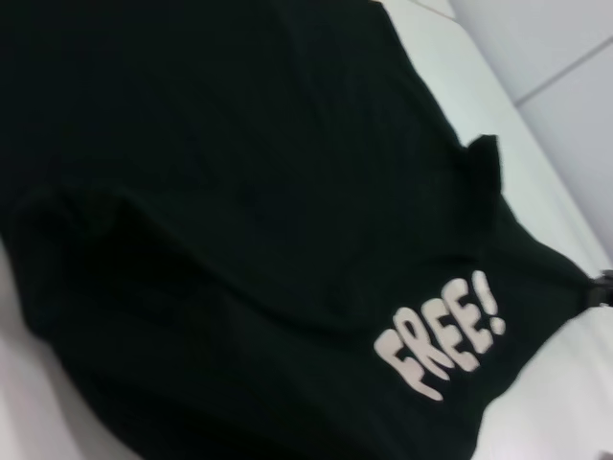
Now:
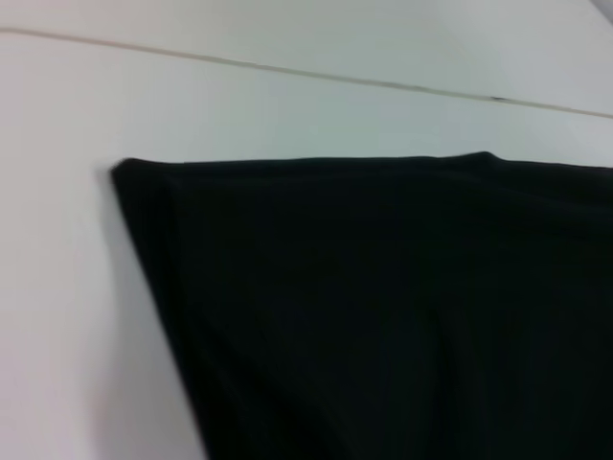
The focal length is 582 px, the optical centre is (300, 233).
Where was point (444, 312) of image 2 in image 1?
[201, 68]
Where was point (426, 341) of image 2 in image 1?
[182, 81]
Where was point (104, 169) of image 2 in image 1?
out of view
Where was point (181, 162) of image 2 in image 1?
out of view
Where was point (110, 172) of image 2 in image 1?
out of view
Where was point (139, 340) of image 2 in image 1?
out of view
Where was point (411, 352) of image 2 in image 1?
[167, 84]
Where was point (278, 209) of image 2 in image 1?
out of view
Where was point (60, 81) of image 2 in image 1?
out of view
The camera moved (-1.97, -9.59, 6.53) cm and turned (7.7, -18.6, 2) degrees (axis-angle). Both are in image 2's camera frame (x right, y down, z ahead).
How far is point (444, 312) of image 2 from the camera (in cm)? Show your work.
In image 1: (201, 68)
Lens distortion: small
Corrected for the turn = (201, 68) rotated by (-7.7, 18.6, -2) degrees = (388, 151)
Shift in y = 151 − 312 = -161 px
Pixels from centre = 151 − 233 = -82 px
Depth = (focal length × move down − pixels from centre × move ahead) ÷ shift = (582 × (-9.59) − (-82) × 6.53) ÷ (-161) = (-5581.38 − (-535.46)) ÷ (-161) = -5045.92 ÷ (-161) = 31.3 cm
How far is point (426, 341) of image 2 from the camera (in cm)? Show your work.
In image 1: (182, 81)
Lens distortion: small
Corrected for the turn = (182, 81) rotated by (-7.7, 18.6, -2) degrees = (370, 165)
Shift in y = 165 − 341 = -176 px
Pixels from centre = 165 − 233 = -68 px
Depth = (focal length × move down − pixels from centre × move ahead) ÷ shift = (582 × (-9.59) − (-68) × 6.53) ÷ (-176) = (-5581.38 − (-444.04)) ÷ (-176) = -5137.34 ÷ (-176) = 29.2 cm
